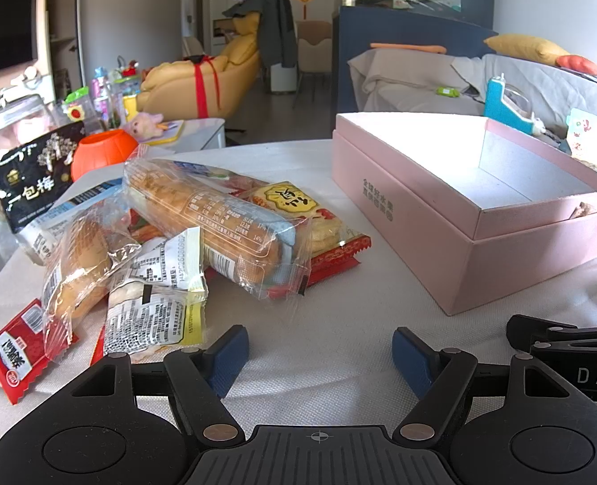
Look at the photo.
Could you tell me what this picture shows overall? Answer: A robot gripper faces a table with a pile of packaged snacks and an open box, with a living area in the background.
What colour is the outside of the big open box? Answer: Pink
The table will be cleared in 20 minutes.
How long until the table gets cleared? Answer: 20 minutes
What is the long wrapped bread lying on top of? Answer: It is lying on top of other packaged snacks.
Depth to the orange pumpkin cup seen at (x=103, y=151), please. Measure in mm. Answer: The range from the camera to the orange pumpkin cup seen at (x=103, y=151) is 525 millimeters.
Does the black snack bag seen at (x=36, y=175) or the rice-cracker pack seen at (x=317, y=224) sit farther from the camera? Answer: Checking the black snack bag seen at (x=36, y=175) against the rice-cracker pack seen at (x=317, y=224), the farther from the camera turns out to be the black snack bag.
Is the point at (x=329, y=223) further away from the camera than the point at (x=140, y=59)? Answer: nope
